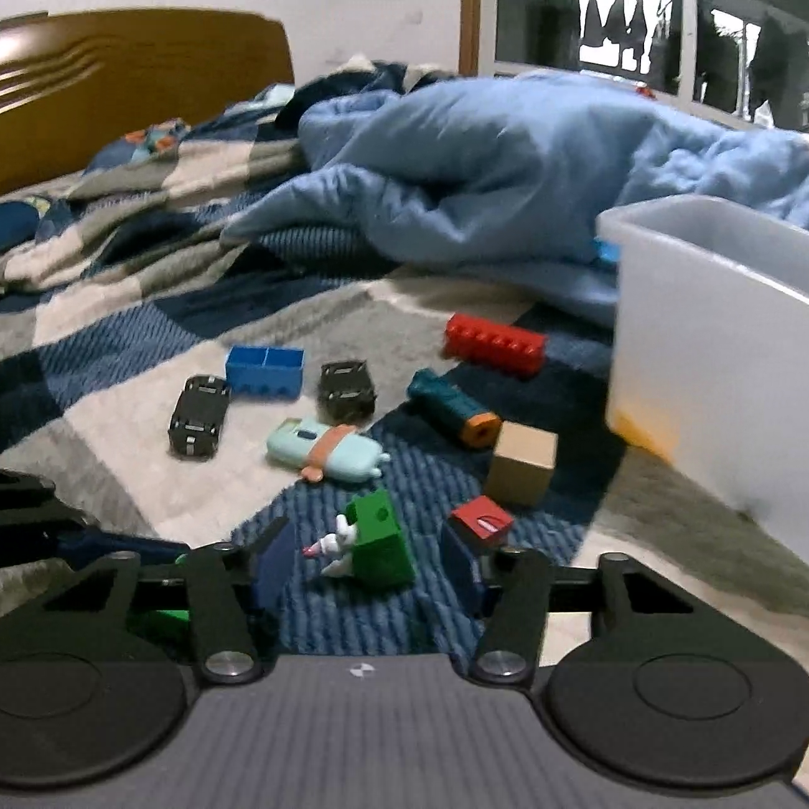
Would the left-right distance between the wooden cube at pixel (520, 462) and the mint toy at pixel (327, 453) start shrinking if the wooden cube at pixel (520, 462) rolled toward the left of the picture?
Yes.
A hand reaching in from which edge of the photo is less likely to knock the white plastic bin at pixel (748, 384), right or left?
Left.
In a nearest-first ordering of the wooden cube at pixel (520, 462) and the red brick at pixel (496, 343) by distance from the camera, would placing the red brick at pixel (496, 343) first be wrong or correct?
Wrong.
Moving the center of a region of interest from the blue brick at pixel (264, 369) over to the wooden cube at pixel (520, 462), is the horizontal move to the right or left?
Right.
Which side edge, left or right, could the white plastic bin at pixel (748, 384) reach only after the longer sideways trip?
Left.
After a horizontal mirror of the image, is the teal tube at pixel (452, 406) found to the right or left of the mint toy at pixel (327, 453)?
Left.
